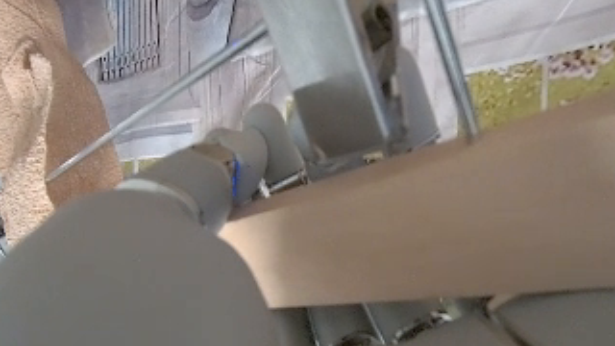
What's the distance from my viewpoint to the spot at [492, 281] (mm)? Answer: I'd estimate 85 mm.
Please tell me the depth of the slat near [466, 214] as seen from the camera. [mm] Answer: Depth: 85 mm.
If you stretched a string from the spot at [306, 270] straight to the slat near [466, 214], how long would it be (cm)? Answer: approx 4.2 cm
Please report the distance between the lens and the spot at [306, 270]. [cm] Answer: Roughly 10.8 cm.
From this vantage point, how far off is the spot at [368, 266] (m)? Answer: The camera is 0.099 m from the spot at [368, 266].
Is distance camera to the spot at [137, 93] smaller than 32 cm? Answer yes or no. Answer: No.
